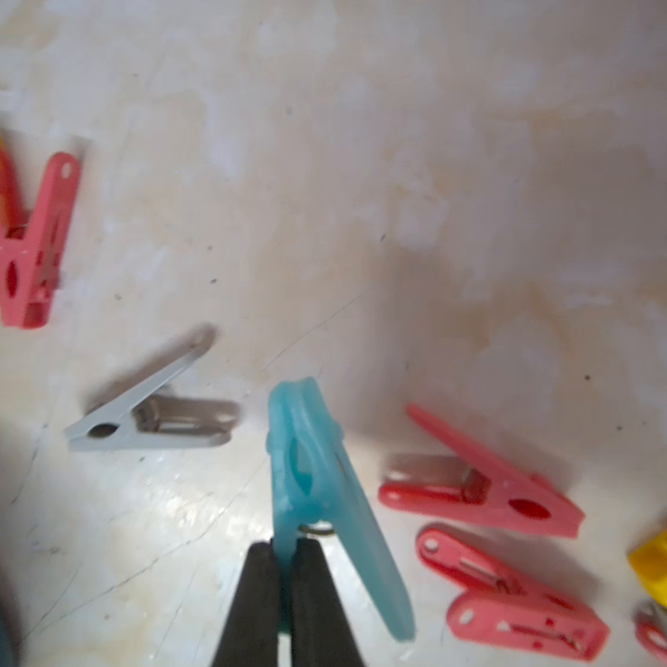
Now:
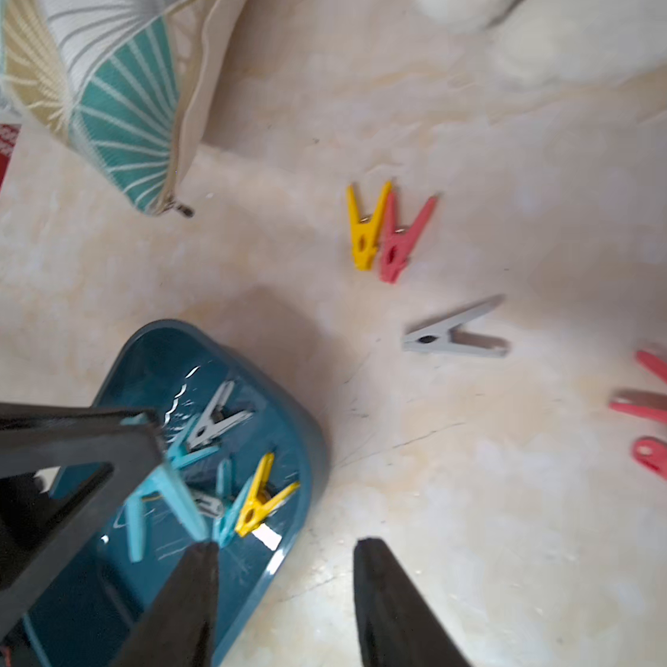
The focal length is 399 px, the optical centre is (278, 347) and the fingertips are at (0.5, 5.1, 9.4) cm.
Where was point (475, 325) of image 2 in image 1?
[184, 383]
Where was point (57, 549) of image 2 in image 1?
out of view
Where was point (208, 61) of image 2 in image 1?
out of view
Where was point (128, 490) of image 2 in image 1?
out of view
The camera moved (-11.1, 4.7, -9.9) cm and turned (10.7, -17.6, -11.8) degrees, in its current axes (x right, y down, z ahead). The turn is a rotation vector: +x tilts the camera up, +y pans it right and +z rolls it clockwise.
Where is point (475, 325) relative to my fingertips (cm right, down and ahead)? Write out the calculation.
In image 1: (184, 383)
Lens distortion: small
With the camera's turn undone = (184, 383) rotated by (-10.7, 17.6, 11.8) degrees = (294, 451)
Shift in x = 294 − 475 = -181 px
Pixels from centre = 294 − 278 = 16 px
Depth = (focal length × move right − pixels from centre × move ahead) / shift = (399 × (-11.1) − 16 × (-9.9)) / (-181) = (-4428.9 − (-158.4)) / (-181) = -4270.5 / (-181) = 23.6 cm
Right of the camera = (x − centre x) × depth / focal length = (475 − 278) × 23.6 / 399 = 11.7 cm
Down from the camera = (y − centre y) × depth / focal length = (325 − 347) × 23.6 / 399 = -1.3 cm
From the fingertips = (right, down, depth) − fingertips = (11.7, -1.3, 23.6) − (0.5, 5.1, 9.4) = (11.2, -6.4, 14.2) cm
Between the fingers? no
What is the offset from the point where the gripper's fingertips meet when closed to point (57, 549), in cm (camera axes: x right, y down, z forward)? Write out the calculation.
In image 1: out of view, so can't triangulate
Estimated depth ≈ 13.7 cm
Right of the camera ≈ -7.6 cm
Down from the camera ≈ 6.5 cm
From the fingertips = (right, down, depth) − fingertips = (-7.6, 6.5, 13.7) − (0.5, 5.1, 9.4) = (-8.1, 1.4, 4.3) cm
Between the fingers? no
